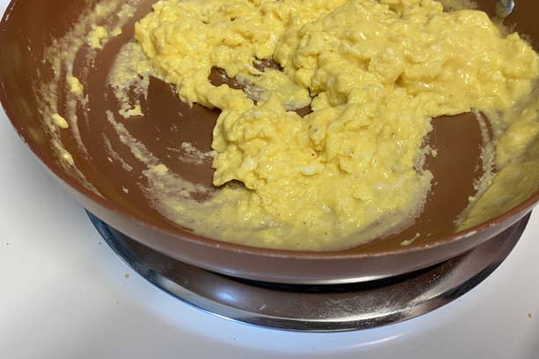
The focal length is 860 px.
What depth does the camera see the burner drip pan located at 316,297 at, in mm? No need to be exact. It's roughly 429 mm from the lens.
